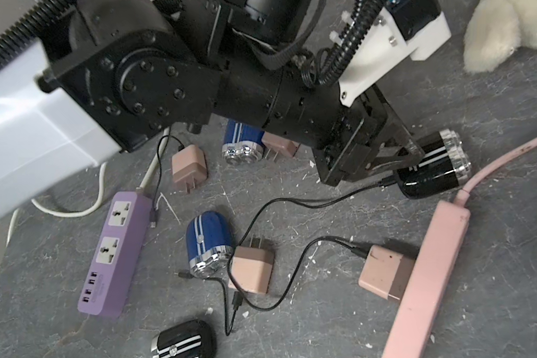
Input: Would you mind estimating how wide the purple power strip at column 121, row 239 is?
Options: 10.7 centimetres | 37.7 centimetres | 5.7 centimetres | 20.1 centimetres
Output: 5.7 centimetres
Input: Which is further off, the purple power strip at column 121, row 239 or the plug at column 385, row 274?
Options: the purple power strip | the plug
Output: the purple power strip
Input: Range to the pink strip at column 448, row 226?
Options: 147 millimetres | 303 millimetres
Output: 303 millimetres
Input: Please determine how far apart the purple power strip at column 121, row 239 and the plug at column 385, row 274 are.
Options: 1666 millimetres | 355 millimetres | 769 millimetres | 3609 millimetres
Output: 355 millimetres
